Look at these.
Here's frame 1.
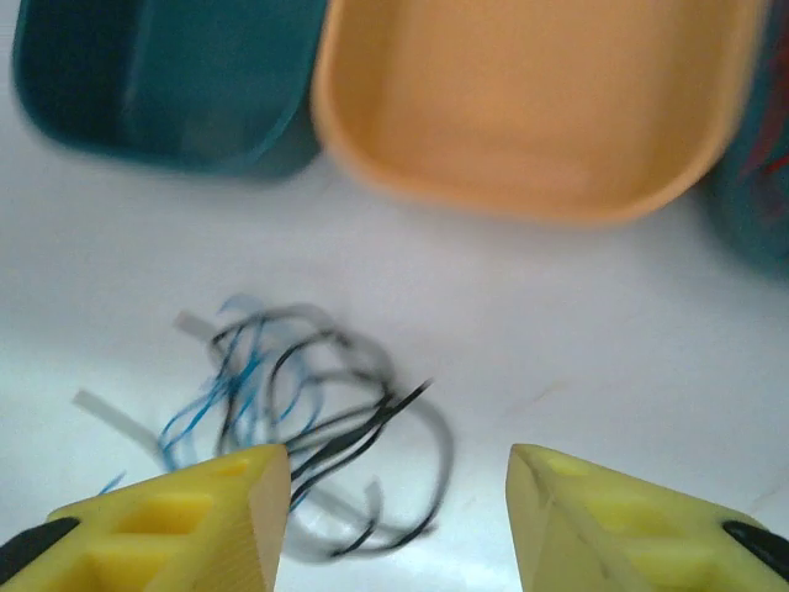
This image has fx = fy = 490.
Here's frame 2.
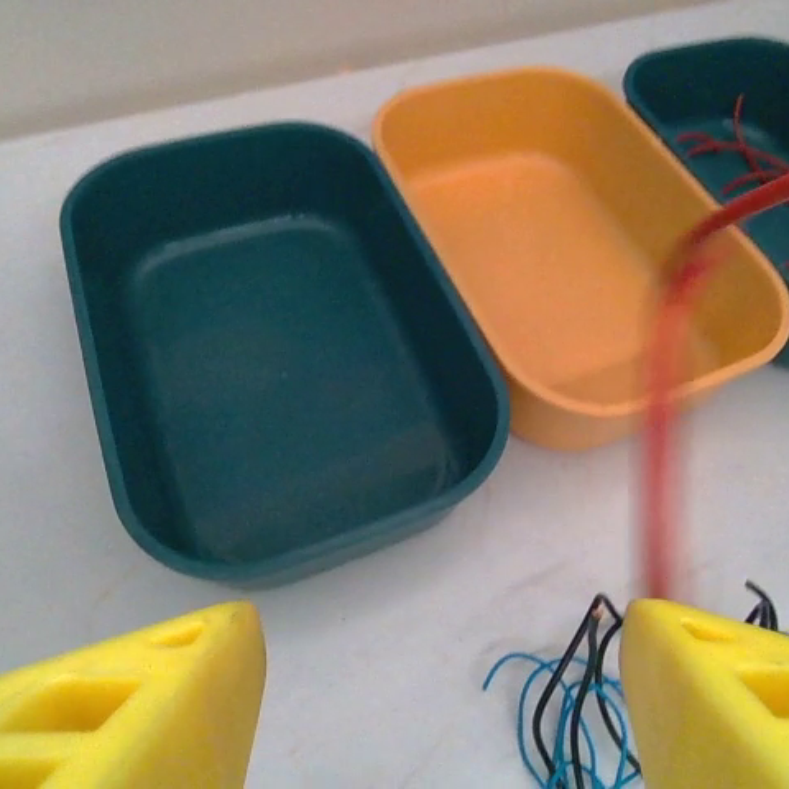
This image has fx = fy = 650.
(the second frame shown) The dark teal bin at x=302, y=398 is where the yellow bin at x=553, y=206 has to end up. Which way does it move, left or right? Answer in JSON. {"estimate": "left"}
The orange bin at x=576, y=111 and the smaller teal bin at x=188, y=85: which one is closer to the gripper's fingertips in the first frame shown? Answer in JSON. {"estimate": "orange bin"}
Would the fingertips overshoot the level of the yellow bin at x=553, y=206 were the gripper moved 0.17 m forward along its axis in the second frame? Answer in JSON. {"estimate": false}
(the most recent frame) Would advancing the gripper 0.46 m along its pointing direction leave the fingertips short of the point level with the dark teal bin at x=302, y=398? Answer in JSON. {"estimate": false}
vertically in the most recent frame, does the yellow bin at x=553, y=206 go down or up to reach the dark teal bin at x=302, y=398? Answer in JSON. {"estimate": "down"}
